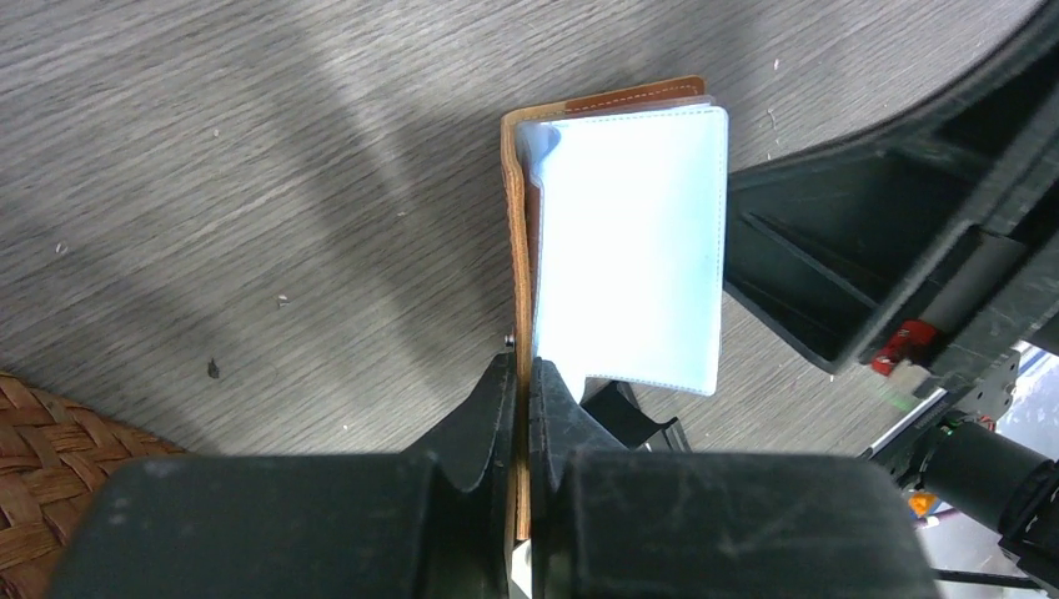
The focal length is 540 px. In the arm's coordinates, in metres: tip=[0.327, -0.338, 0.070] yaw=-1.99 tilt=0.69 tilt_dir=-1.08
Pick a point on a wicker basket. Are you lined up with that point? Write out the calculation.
Wicker basket: at (64, 446)
Going straight down, the gripper lands at: (454, 308)
Gap right in the image: about -0.110 m
Gap up in the image: about -0.011 m
Image right, in the arm's axes = (cos(yaw), sin(yaw)) = (cos(-1.99), sin(-1.99)) = (-0.407, -0.913)
Image up, in the arm's axes = (-sin(yaw), cos(yaw)) = (0.913, -0.407)
Move = gap right * image right + gap up * image up = -0.110 * (-0.407, -0.913) + (-0.011) * (0.913, -0.407) = (0.035, 0.105) m
Goal = tip + move = (0.327, -0.338) + (0.035, 0.105) = (0.362, -0.233) m
Distance to move = sqrt(0.035^2 + 0.105^2) = 0.111 m
Lined up (within 0.02 m)? 0.111 >= 0.02, so no
